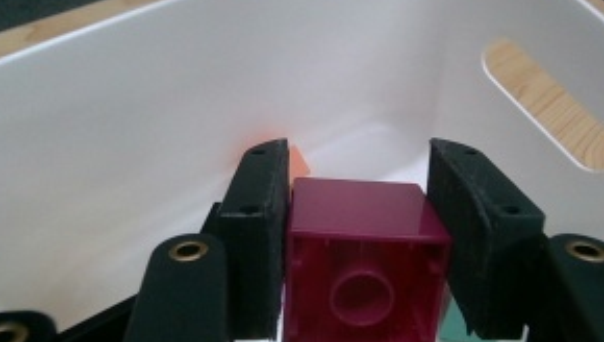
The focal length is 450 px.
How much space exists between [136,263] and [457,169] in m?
0.211

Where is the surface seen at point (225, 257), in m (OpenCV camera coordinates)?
(-0.012, 0.013, 0.070)

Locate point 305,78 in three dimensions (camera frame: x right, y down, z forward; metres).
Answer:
(0.002, -0.049, 0.237)

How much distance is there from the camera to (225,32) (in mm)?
181

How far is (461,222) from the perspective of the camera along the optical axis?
8.3 centimetres

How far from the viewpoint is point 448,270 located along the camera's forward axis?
0.088 meters

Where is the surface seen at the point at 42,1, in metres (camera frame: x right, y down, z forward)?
(-0.690, -0.452, 1.198)

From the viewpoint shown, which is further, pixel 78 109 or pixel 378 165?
pixel 378 165

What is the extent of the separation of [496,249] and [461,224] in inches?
0.41

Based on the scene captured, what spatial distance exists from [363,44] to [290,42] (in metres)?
0.051

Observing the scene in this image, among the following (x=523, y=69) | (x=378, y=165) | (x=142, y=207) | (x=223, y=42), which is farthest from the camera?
(x=523, y=69)

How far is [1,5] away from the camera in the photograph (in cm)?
117.6

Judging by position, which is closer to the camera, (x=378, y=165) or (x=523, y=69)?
(x=378, y=165)

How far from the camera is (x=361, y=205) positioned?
0.096m

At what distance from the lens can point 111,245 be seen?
24.6cm

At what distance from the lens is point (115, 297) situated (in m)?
0.243

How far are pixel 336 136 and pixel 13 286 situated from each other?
7.56 inches

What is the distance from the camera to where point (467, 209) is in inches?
3.16

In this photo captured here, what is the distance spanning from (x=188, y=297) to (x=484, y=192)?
52 millimetres

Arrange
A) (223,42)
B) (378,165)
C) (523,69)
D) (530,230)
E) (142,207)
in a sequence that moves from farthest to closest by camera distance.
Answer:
(523,69) > (378,165) > (142,207) > (223,42) > (530,230)

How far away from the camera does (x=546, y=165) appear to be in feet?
0.758

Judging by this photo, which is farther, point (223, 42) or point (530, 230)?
point (223, 42)
